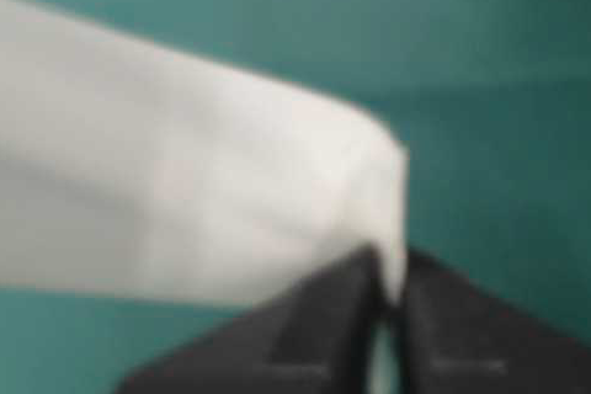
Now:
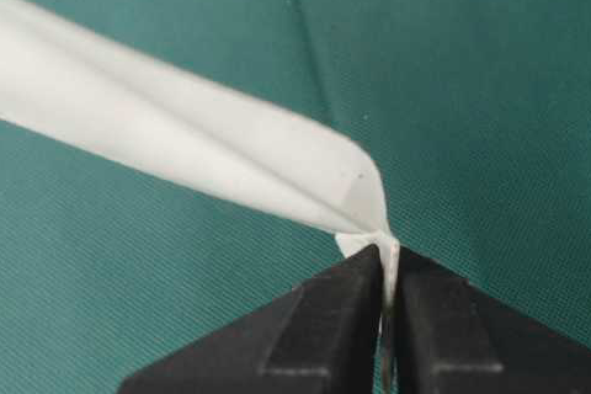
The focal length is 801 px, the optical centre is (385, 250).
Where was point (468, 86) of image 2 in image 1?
hidden
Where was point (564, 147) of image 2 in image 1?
hidden
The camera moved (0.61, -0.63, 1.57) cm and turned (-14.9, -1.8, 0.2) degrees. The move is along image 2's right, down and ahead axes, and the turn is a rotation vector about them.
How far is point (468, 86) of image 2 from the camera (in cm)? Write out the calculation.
Match in image 1: hidden, so can't triangulate
Depth by eye ≈ 28.1 cm
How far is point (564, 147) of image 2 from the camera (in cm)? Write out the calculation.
Match in image 1: hidden, so can't triangulate
Depth by eye ≈ 27.2 cm
